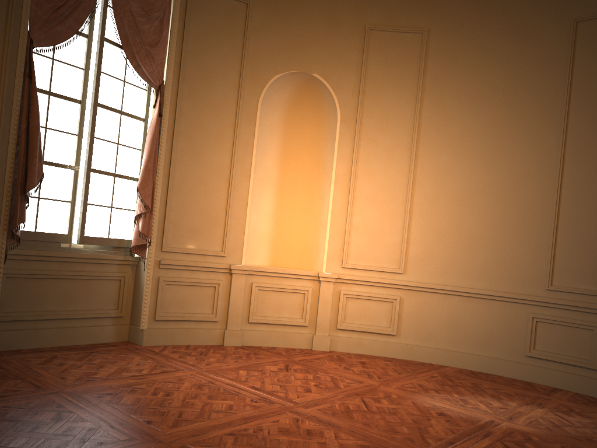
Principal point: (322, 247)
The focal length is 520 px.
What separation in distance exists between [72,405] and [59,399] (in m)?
0.14

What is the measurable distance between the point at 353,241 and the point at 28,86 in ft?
11.5

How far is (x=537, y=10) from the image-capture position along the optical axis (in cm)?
555

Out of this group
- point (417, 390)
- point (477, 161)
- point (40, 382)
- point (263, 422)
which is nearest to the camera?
point (263, 422)

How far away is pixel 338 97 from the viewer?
19.6 feet

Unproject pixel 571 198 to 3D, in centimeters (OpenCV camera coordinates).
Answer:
(253, -50, 525)

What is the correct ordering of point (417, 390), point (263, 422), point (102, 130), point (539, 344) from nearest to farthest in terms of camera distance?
point (263, 422)
point (417, 390)
point (102, 130)
point (539, 344)

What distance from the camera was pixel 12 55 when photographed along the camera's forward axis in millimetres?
4133

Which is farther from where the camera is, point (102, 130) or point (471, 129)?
point (471, 129)

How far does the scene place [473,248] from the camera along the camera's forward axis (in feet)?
18.8

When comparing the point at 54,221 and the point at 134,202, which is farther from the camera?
the point at 134,202

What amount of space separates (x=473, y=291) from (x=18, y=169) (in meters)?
4.51

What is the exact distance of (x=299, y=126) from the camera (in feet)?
20.8

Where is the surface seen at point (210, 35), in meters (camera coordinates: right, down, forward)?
(-1.18, -2.25, 5.48)

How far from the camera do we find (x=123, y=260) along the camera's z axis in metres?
5.29

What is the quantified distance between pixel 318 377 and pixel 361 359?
42.9 inches

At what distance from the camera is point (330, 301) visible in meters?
5.92

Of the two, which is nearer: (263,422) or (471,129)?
(263,422)

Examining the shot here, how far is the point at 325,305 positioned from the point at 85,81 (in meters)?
3.34

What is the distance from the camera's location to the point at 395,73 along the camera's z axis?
235 inches

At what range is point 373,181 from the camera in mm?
5980

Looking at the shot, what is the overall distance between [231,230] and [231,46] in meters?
1.99

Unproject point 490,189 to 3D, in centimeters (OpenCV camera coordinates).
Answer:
(185, -64, 568)
